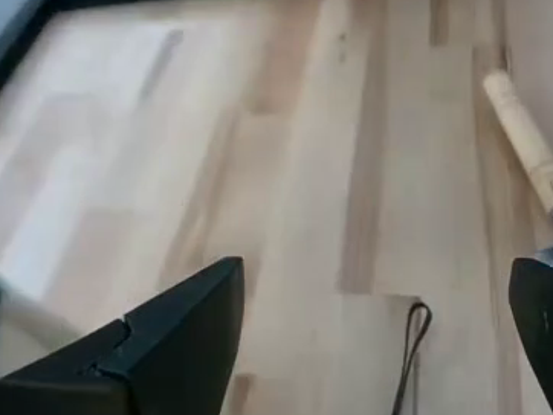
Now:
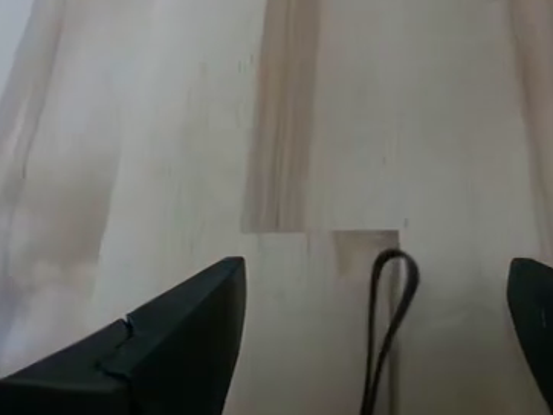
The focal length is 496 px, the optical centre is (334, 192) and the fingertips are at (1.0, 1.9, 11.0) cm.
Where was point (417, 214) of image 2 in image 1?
[432, 289]
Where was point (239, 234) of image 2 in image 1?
[332, 293]
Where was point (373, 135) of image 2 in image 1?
[410, 246]
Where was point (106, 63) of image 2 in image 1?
[255, 192]
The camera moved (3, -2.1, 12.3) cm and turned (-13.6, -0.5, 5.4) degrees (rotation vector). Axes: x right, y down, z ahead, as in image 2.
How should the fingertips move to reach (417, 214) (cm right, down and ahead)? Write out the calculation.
In image 1: (432, 289)
Lens distortion: small
With the camera's turn undone = (432, 289) rotated by (13.6, 0.5, -5.4) degrees = (438, 161)
Shift in y = 161 - 214 = -53 px
Pixels from centre = 161 - 192 = -31 px
Depth = (focal length * move down - pixels from centre * move ahead) / shift = (496 * (-2.1) - (-31) * 12.3) / (-53) = (-1041.6 - (-381.3)) / (-53) = -660.3 / (-53) = 12.5 cm
Right of the camera = (x - centre x) * depth / focal length = (417 - 334) * 12.5 / 496 = 2.1 cm
Down from the camera = (y - centre y) * depth / focal length = (214 - 192) * 12.5 / 496 = 0.6 cm
Offset = (right, down, depth) - fingertips = (2.1, 0.6, 12.5) - (1.0, 1.9, 11.0) = (1.1, -1.3, 1.5) cm
Is that point where the fingertips would close? no
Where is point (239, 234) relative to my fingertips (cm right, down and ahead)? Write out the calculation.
In image 1: (332, 293)
Lens distortion: small
With the camera's turn undone = (332, 293) rotated by (13.6, 0.5, -5.4) degrees = (340, 174)
Shift in x = 340 - 239 = 101 px
Pixels from centre = 340 - 334 = 6 px
Depth = (focal length * move right - pixels from centre * move ahead) / shift = (496 * 3 - 6 * 12.3) / 101 = (1488 - 73.8) / 101 = 1414.2 / 101 = 14.0 cm
Right of the camera = (x - centre x) * depth / focal length = (239 - 334) * 14.0 / 496 = -2.7 cm
Down from the camera = (y - centre y) * depth / focal length = (234 - 192) * 14.0 / 496 = 1.2 cm
Offset = (right, down, depth) - fingertips = (-2.7, 1.2, 14.0) - (1.0, 1.9, 11.0) = (-3.7, -0.7, 3.0) cm
Is that point where the fingertips would close? no
